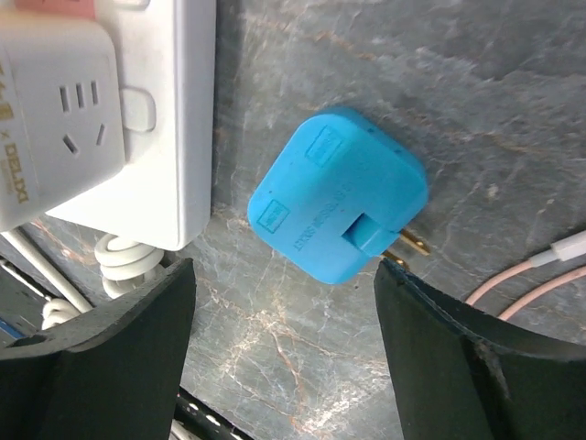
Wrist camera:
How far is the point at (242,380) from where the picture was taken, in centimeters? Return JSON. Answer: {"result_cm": 24.6}
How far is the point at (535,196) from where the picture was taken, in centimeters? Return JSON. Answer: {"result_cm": 14.9}
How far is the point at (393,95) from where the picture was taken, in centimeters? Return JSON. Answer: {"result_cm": 14.8}
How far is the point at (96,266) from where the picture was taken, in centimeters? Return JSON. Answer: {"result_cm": 23.8}
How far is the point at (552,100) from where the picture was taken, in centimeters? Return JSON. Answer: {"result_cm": 13.4}
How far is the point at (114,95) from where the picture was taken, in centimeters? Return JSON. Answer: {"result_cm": 13.9}
